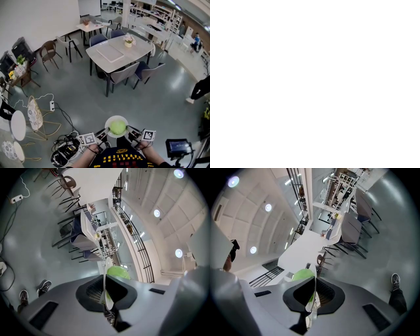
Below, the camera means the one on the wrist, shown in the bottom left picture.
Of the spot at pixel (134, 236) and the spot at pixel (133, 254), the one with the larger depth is the spot at pixel (134, 236).
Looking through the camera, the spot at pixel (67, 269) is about 0.93 meters away.
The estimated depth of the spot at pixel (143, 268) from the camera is 2.86 meters.
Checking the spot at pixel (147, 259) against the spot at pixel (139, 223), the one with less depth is the spot at pixel (147, 259).
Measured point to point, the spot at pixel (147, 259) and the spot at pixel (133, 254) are 1.27 meters apart.
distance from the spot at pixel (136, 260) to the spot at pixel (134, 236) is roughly 1.99 meters
